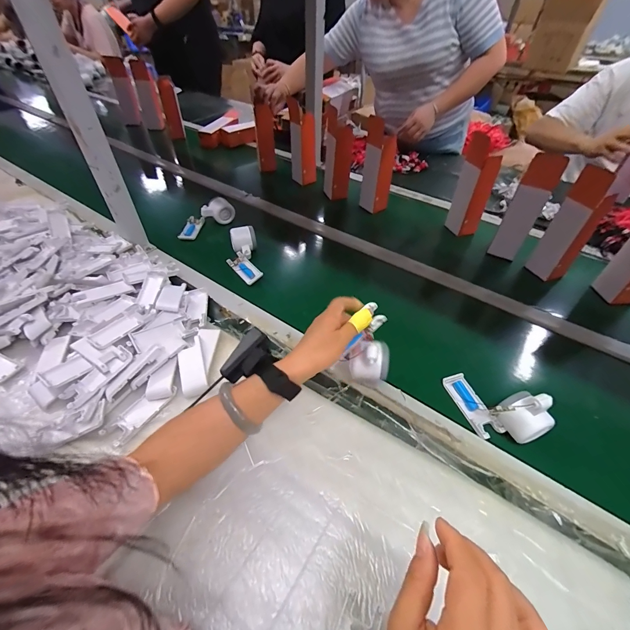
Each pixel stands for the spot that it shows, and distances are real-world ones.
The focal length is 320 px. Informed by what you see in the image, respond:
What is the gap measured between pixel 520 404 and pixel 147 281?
0.661m

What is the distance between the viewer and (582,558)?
367mm

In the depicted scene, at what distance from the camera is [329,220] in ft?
3.410

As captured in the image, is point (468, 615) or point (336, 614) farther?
point (336, 614)

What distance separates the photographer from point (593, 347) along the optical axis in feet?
1.942

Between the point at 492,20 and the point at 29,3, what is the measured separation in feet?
3.802

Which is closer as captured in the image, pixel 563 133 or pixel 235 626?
pixel 235 626

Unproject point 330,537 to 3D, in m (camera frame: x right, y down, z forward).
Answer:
(0.018, 0.260, 0.376)

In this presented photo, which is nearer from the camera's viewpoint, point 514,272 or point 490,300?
point 490,300

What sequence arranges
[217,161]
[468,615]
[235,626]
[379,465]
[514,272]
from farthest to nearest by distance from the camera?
[217,161]
[514,272]
[379,465]
[235,626]
[468,615]

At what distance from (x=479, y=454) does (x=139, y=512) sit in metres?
0.424

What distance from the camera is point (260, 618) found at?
328 millimetres

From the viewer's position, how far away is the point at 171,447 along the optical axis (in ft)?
1.184

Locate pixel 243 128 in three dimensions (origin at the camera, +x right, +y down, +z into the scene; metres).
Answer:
(-0.279, -0.729, 1.262)

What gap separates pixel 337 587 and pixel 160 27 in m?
2.300

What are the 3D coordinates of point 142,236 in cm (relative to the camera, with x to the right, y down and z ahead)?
(-41.9, -19.0, 78.4)

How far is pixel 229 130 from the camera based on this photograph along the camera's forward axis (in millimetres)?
1267

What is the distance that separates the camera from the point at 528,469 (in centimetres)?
43.9

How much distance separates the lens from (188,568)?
0.352m

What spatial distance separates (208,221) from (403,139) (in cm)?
73.8

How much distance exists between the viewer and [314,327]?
0.407 meters

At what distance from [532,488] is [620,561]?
9.9 cm

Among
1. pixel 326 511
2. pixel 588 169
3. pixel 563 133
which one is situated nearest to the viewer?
pixel 326 511
